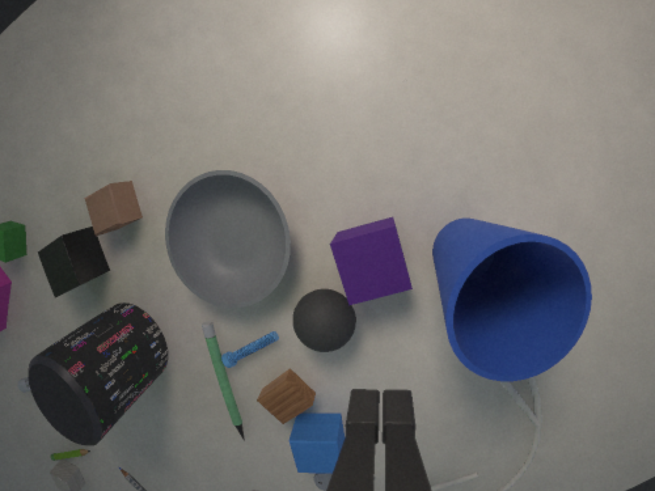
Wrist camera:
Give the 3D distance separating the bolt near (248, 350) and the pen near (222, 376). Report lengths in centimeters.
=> approximately 3.9 cm
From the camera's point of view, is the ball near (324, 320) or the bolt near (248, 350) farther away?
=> the bolt
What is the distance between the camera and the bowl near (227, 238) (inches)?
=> approximately 10.2 in
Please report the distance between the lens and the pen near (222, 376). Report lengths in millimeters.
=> approximately 280 mm
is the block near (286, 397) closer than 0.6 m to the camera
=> yep
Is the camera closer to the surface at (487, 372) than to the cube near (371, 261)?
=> yep
